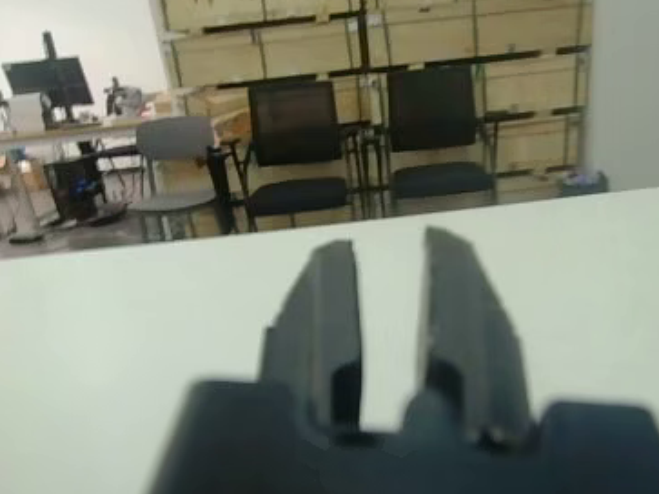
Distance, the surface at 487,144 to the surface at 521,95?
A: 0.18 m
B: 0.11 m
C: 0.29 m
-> C: 0.29 m
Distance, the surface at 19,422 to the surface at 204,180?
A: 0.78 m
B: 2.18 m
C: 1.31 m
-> B: 2.18 m
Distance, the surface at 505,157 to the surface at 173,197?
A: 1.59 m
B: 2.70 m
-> A: 1.59 m
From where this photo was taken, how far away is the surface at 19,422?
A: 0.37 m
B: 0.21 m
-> A: 0.37 m
